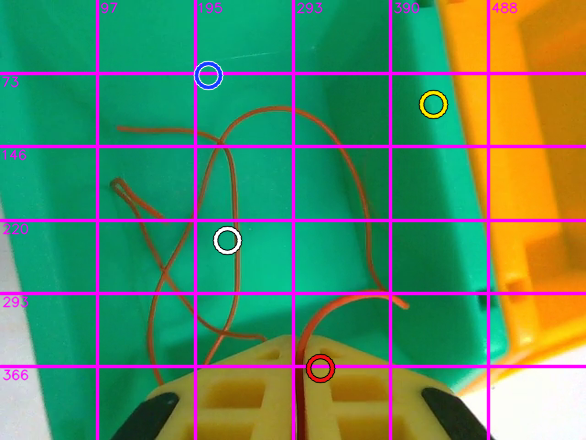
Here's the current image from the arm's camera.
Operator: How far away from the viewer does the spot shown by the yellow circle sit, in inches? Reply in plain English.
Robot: Maybe 4.0 in.
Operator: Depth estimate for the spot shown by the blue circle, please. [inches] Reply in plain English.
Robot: 6.2 in or so.
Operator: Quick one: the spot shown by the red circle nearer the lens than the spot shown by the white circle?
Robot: Yep
